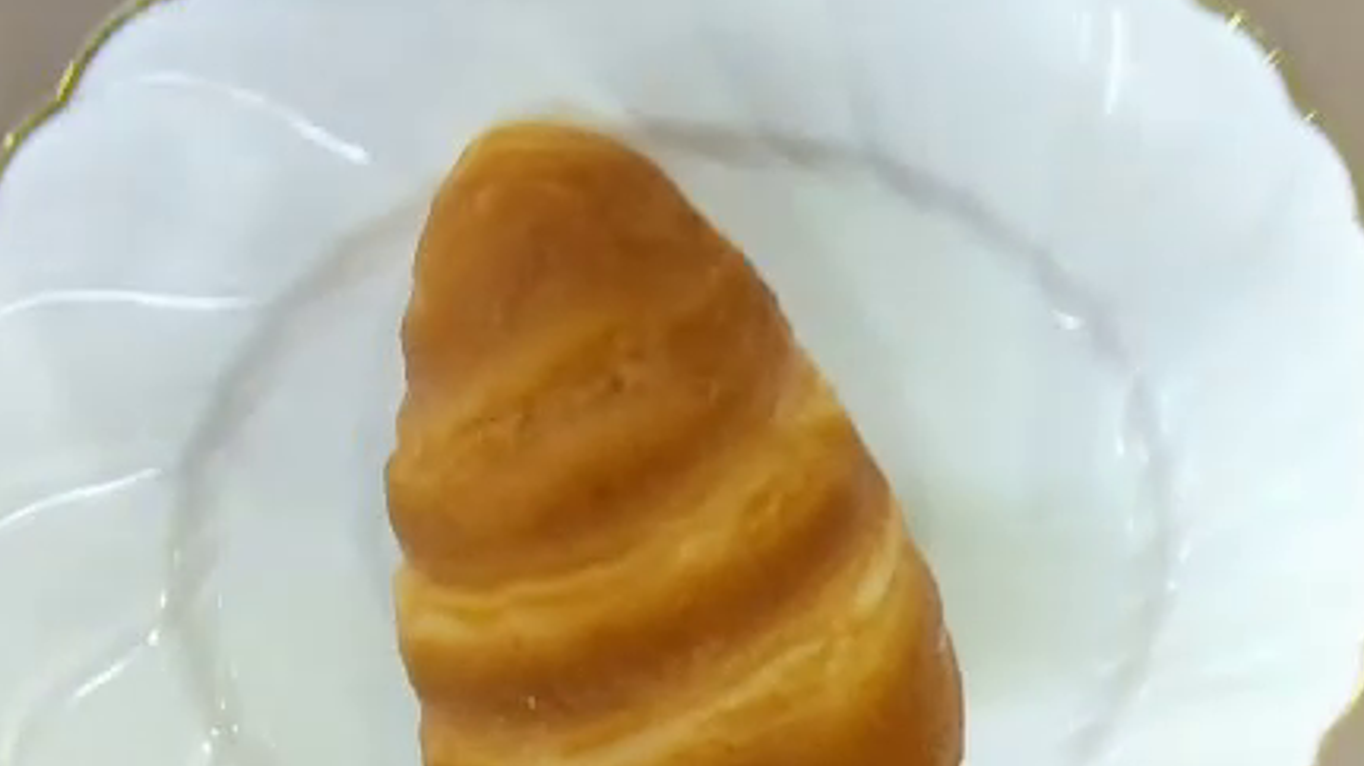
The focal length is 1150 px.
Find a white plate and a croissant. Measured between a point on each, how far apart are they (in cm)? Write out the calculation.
White plate: at (1042, 204), depth: about 13.0 cm
Croissant: at (675, 644), depth: about 11.9 cm
Gap across the image: about 6.7 cm
Depth gap = 13.0 - 11.9 = 1.1 cm
Straight-line distance = sqrt(gap across the image^2 + depth gap^2) = sqrt(6.7^2 + 1.1^2) = 6.8 cm
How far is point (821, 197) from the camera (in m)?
0.129
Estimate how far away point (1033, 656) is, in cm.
17.0
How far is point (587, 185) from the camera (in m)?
0.112
